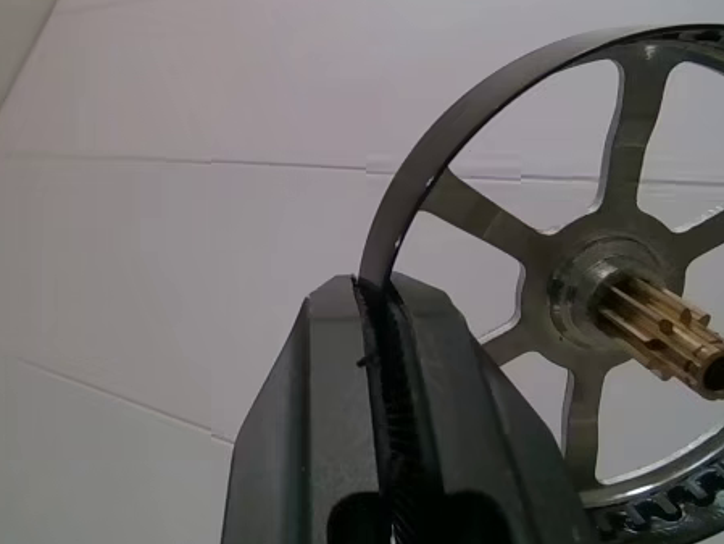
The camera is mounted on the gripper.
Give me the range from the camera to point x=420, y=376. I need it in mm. ~73mm
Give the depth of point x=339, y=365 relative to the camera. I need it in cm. ~7.3cm
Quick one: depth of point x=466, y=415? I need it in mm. ~69mm
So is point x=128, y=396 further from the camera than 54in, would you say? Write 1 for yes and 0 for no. 0
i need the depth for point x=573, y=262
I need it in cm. ~11.1cm
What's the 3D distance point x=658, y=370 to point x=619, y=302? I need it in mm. ~12mm
